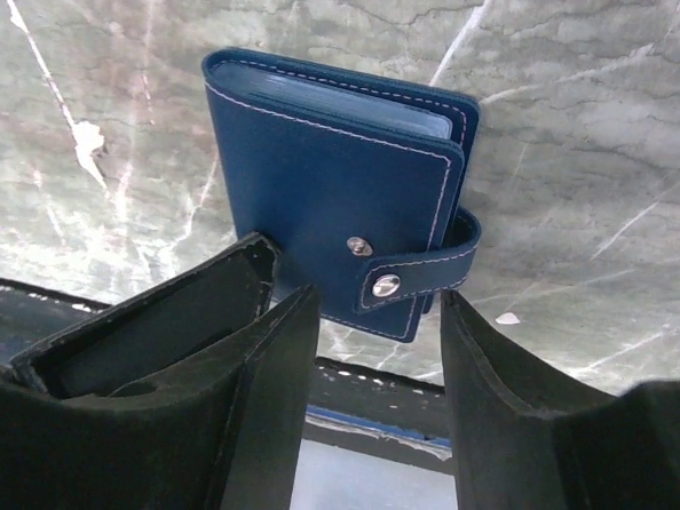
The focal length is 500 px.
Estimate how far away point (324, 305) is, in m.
0.197
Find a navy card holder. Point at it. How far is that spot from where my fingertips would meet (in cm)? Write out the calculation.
Where the fingertips would meet: pixel (376, 295), depth ≈ 14.9 cm
Navy card holder: pixel (345, 143), depth ≈ 13.7 cm
Ahead = object depth - fingertip depth = 13.7 - 14.9 = -1.2 cm
Right of the fingertips ≈ -0.8 cm
Down from the fingertips ≈ -4.3 cm
Distance = √(ahead² + right² + down²) = √((-1.2)² + (-0.8)² + (-4.3)²) = 4.5 cm
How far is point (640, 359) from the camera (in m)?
0.208
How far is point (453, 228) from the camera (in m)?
0.165
